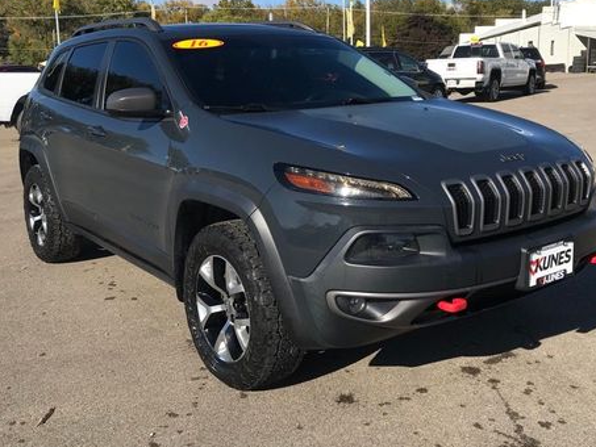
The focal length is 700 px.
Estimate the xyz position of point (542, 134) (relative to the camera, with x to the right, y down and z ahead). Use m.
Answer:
(1.34, -0.49, 3.80)

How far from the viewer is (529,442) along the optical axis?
9.81 ft

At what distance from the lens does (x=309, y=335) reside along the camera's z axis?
3.05 meters

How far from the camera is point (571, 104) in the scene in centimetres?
2066

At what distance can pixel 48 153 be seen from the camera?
5.38 metres

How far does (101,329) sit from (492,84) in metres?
20.0

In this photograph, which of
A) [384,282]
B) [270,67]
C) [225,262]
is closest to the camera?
[384,282]

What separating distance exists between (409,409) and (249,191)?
1.27 m

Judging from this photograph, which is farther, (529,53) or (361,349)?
(529,53)

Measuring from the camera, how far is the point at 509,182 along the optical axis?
3.16 metres

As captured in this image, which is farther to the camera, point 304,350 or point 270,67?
point 270,67

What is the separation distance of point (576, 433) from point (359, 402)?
0.98 metres

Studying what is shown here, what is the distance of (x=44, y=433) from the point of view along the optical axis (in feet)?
10.6

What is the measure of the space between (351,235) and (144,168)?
160 cm

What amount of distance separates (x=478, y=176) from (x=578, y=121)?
14.5 meters

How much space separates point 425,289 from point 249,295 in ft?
2.70

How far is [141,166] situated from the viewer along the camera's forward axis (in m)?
4.01

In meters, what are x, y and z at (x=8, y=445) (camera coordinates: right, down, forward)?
(-1.27, 0.97, 3.12)

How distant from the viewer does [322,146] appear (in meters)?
3.11

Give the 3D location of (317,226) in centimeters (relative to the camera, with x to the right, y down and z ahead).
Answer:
(8, 1, 293)

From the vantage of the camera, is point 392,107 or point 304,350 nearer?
point 304,350

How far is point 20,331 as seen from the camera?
4.42 meters

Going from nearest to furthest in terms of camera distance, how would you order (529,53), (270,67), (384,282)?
1. (384,282)
2. (270,67)
3. (529,53)
